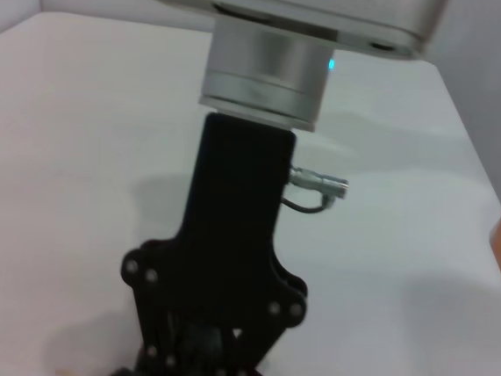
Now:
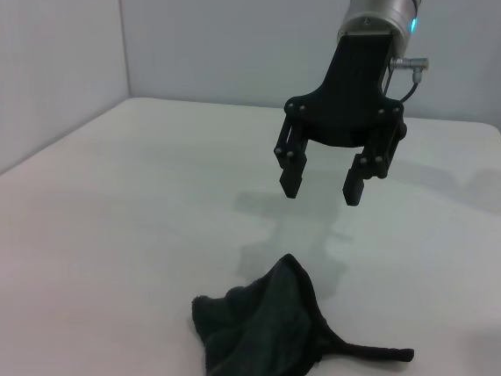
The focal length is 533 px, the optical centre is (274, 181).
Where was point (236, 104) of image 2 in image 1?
[165, 26]
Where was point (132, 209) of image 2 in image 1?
[43, 141]
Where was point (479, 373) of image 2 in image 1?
[417, 321]
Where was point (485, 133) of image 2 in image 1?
[425, 71]
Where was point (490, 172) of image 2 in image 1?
[429, 111]
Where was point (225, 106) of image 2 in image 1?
[152, 27]
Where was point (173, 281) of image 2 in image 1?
[91, 224]
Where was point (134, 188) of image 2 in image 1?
[46, 116]
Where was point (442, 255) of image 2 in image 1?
[381, 197]
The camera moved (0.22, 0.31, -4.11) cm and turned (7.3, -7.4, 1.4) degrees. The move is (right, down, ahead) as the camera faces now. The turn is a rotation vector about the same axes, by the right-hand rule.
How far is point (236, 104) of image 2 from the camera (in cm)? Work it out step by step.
Same point in image 1: (165, 26)
Lens distortion: small
With the camera's turn undone = (165, 26) rotated by (-7.3, 7.4, -1.4) degrees = (235, 101)
Parallax in y = 101 - 104 = -3 px, too small to triangulate
Depth ≈ 90.4 cm
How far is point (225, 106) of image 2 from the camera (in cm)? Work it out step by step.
Same point in image 1: (152, 27)
Lens distortion: small
With the camera's turn undone = (152, 27) rotated by (-7.3, 7.4, -1.4) degrees = (222, 103)
Parallax in x = 222 - 225 = -3 px, too small to triangulate
Depth ≈ 89.6 cm
